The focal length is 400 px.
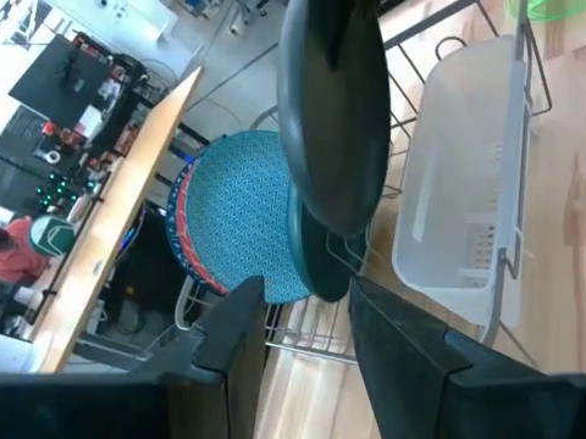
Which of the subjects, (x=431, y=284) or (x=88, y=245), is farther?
(x=88, y=245)

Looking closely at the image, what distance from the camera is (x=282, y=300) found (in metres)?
0.451

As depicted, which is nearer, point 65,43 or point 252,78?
point 65,43

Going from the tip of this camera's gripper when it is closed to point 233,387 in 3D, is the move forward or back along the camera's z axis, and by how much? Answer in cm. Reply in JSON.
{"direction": "back", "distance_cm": 5.0}

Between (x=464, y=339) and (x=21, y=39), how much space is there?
449.1 centimetres

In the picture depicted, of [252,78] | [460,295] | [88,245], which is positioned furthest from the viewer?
[252,78]

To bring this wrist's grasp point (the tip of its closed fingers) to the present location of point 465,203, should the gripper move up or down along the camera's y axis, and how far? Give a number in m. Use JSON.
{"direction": "up", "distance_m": 0.034}

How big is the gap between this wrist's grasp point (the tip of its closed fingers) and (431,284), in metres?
0.179

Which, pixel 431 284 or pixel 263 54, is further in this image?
pixel 263 54

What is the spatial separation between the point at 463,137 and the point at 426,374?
30.4 centimetres

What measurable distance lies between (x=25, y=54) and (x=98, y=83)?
139.7 cm

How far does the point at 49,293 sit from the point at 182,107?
1.232 metres

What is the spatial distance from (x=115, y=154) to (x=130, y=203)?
3.674 feet

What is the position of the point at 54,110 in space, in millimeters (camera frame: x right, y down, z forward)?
(-1557, -713, 2488)

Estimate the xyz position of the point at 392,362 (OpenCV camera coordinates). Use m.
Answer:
(0.019, 0.028, 0.078)

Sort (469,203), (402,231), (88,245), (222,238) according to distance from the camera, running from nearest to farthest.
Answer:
(402,231)
(469,203)
(222,238)
(88,245)

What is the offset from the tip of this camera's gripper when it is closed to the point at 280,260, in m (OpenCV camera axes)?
(-0.020, 0.028, 0.358)

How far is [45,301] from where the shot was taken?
2057 mm

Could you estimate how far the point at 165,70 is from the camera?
4.413 m

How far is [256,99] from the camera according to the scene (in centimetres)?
324.0

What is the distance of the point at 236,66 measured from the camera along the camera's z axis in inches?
151.96

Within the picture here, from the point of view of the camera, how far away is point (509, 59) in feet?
0.943

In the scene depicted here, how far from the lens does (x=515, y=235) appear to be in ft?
0.762

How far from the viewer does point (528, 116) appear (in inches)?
11.03

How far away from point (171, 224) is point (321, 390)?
0.837ft

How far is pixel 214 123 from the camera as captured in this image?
137.11 inches

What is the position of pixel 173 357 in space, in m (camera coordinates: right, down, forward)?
(-0.019, 0.022, 0.061)
